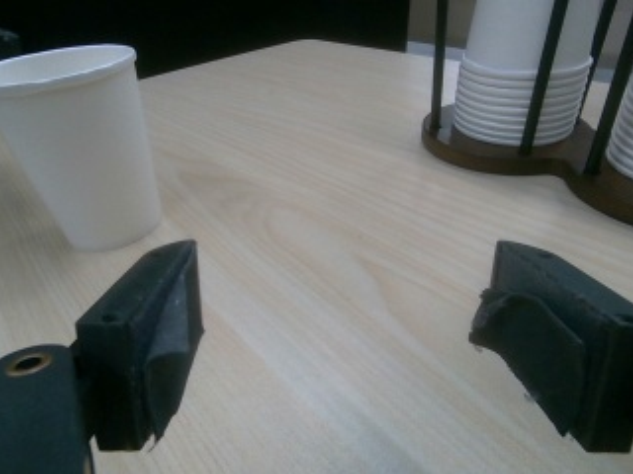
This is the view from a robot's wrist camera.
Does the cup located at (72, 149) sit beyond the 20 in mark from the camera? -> nope
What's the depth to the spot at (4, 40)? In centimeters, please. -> 25.3 cm
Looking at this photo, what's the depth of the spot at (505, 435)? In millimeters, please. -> 134 mm
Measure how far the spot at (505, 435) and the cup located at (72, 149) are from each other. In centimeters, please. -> 20.7 cm
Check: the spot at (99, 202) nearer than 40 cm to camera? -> yep
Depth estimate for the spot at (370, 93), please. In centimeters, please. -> 40.9 cm
